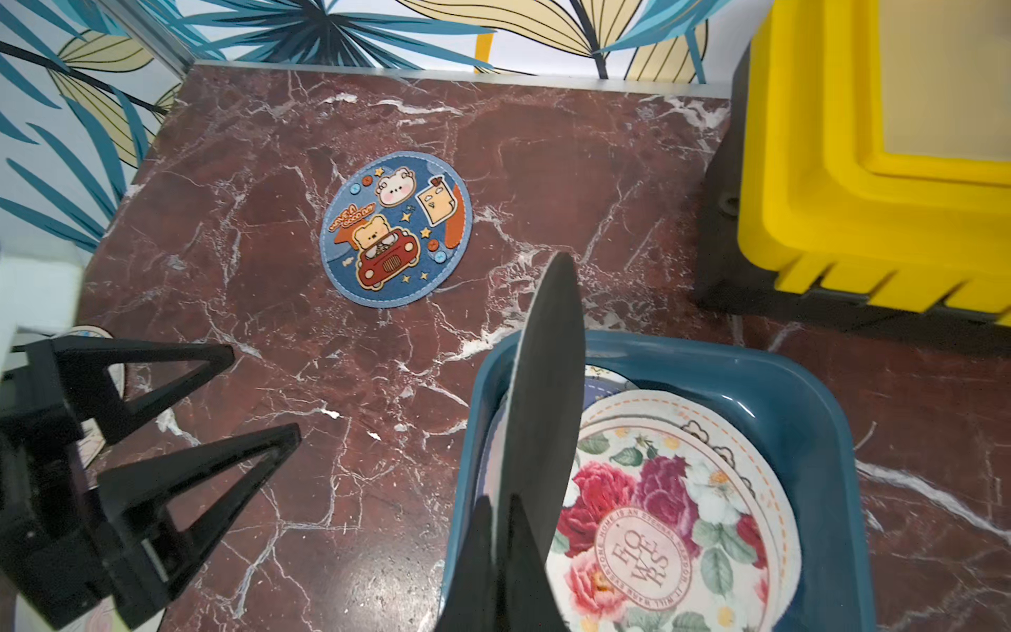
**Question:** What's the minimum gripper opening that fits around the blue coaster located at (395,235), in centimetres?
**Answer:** I'd estimate 18.3 cm.

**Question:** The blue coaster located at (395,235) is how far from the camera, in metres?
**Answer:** Its depth is about 0.403 m.

